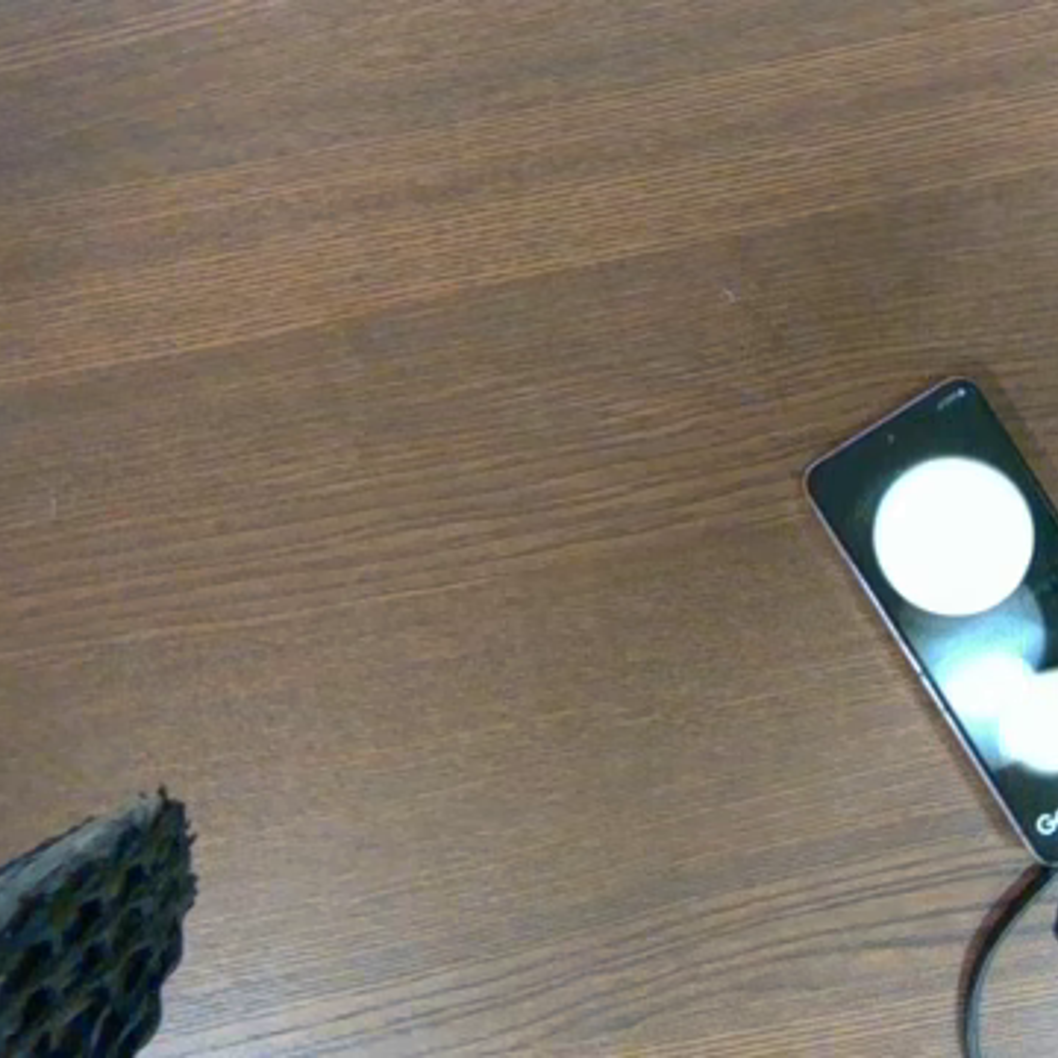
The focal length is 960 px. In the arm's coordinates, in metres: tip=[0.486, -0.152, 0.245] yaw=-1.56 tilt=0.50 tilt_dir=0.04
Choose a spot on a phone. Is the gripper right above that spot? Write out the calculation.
Phone: at (1015, 636)
Where the gripper would land: (656, 654)
Error right in the picture ≈ 0.126 m
Error up in the picture ≈ 0.009 m
Picture right, in the arm's axes = (cos(yaw), sin(yaw)) = (cos(-1.56), sin(-1.56)) = (0.011, -1.000)
Picture up, in the arm's axes = (-sin(yaw), cos(yaw)) = (1.000, 0.011)
Move = error right · picture right + error up · picture up = 0.126 · (0.011, -1.000) + 0.009 · (1.000, 0.011) = (0.010, -0.126) m
Target = tip + move = (0.486, -0.152) + (0.010, -0.126) = (0.496, -0.278) m
Length of the move = √(0.010² + (-0.126)²) = 0.126 m
Lined up (within 0.02 m)? 0.126 ≥ 0.02, so no
